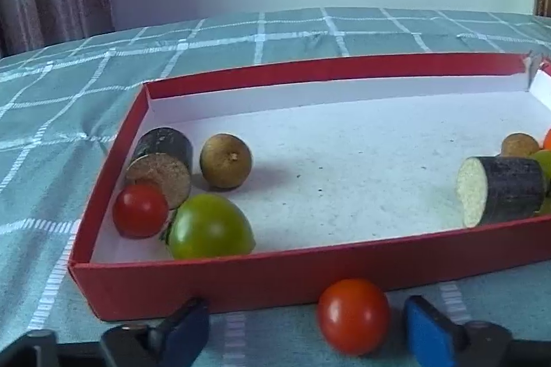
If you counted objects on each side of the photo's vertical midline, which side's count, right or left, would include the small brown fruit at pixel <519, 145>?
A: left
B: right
B
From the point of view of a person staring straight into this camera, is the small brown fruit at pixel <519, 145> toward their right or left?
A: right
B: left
B
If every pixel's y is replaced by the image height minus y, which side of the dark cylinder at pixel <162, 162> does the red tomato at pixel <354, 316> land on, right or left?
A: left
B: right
B
